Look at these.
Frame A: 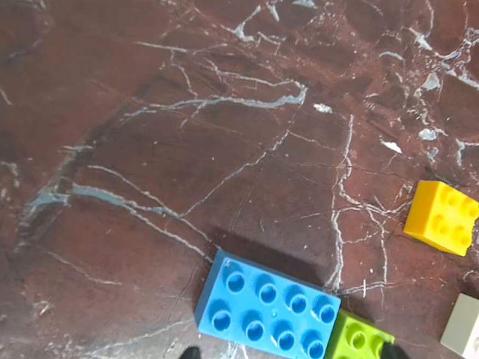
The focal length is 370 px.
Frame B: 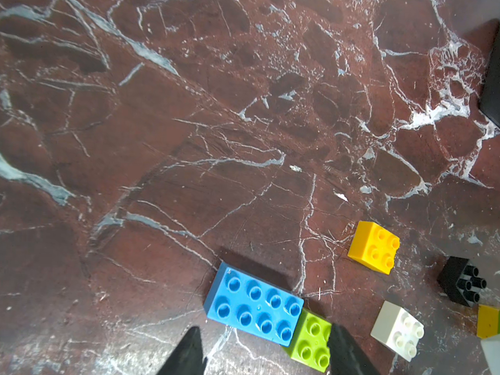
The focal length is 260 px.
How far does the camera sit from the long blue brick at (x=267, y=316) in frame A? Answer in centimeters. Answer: 16.9
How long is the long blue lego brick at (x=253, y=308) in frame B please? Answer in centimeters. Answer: 6.6
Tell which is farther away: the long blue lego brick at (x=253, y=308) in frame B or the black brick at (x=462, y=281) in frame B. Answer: black brick
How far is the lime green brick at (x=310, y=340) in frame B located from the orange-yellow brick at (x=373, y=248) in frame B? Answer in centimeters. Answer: 8.4
